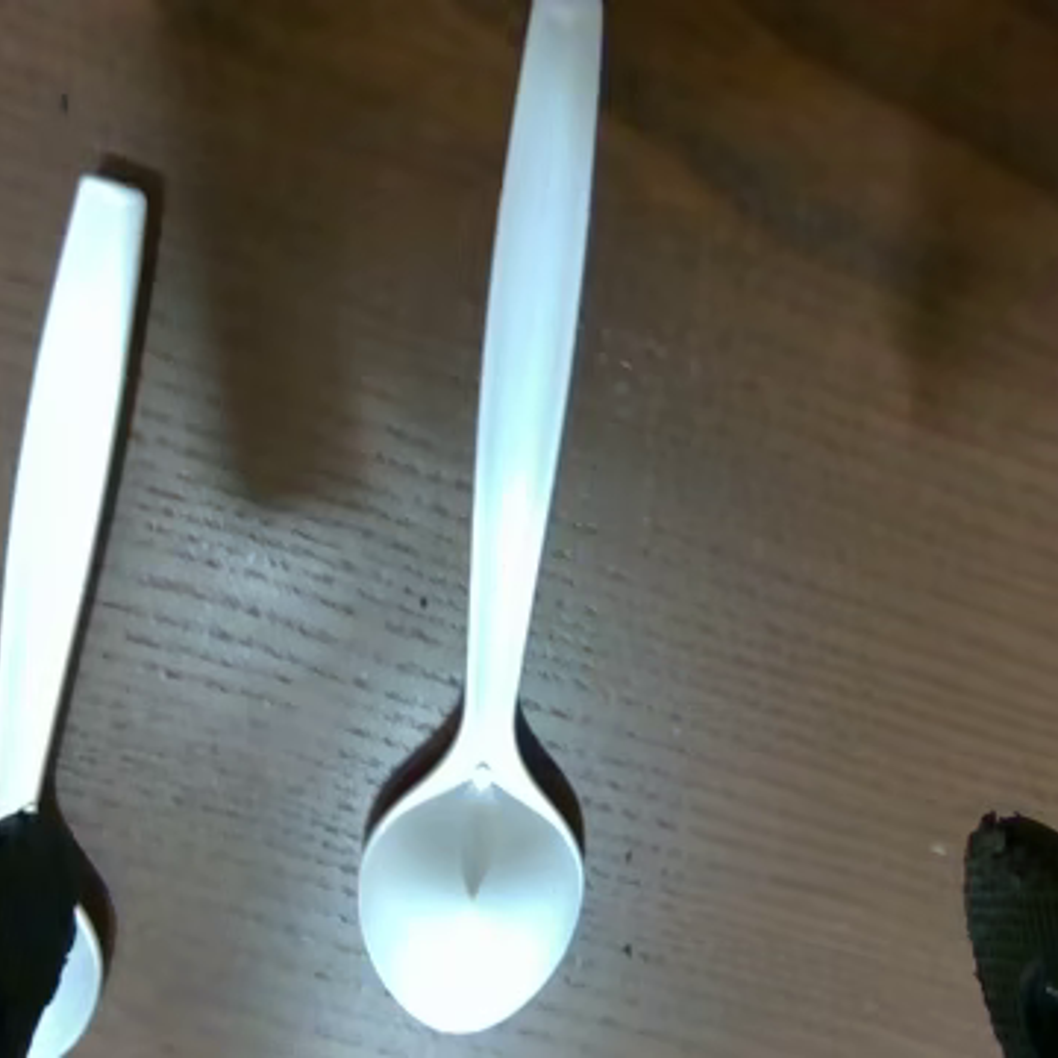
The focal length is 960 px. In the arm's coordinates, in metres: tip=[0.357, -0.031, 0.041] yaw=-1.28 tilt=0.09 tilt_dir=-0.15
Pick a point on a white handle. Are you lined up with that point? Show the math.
White handle: pixel (556, 92)
Going straight down, the gripper lands at: (491, 641)
Error right in the picture ≈ 0.008 m
Error up in the picture ≈ 0.074 m
Picture right, in the arm's axes = (cos(yaw), sin(yaw)) = (cos(-1.28), sin(-1.28)) = (0.287, -0.958)
Picture up, in the arm's axes = (-sin(yaw), cos(yaw)) = (0.958, 0.287)
Move = error right × picture right + error up × picture up = 0.008 × (0.287, -0.958) + 0.074 × (0.958, 0.287) = (0.073, 0.014) m
Goal = tip + move = (0.357, -0.031) + (0.073, 0.014) = (0.430, -0.017) m
Length of the move = √(0.073² + 0.014²) = 0.074 m
Lined up (within 0.02 m)? 0.074 ≥ 0.02, so no
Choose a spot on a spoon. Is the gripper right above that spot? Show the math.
Spoon: pixel (474, 877)
Going straight down, the gripper lands at: (491, 641)
Error right in the picture ≈ -0.003 m
Error up in the picture ≈ -0.041 m
Picture right, in the arm's axes = (cos(yaw), sin(yaw)) = (cos(-1.28), sin(-1.28)) = (0.287, -0.958)
Picture up, in the arm's axes = (-sin(yaw), cos(yaw)) = (0.958, 0.287)
Move = error right × picture right + error up × picture up = -0.003 × (0.287, -0.958) + (-0.041) × (0.958, 0.287) = (-0.040, -0.009) m
Goal = tip + move = (0.357, -0.031) + (-0.040, -0.009) = (0.317, -0.040) m
Length of the move = √((-0.040)² + (-0.009)²) = 0.041 m
Lined up (within 0.02 m)? 0.041 ≥ 0.02, so no
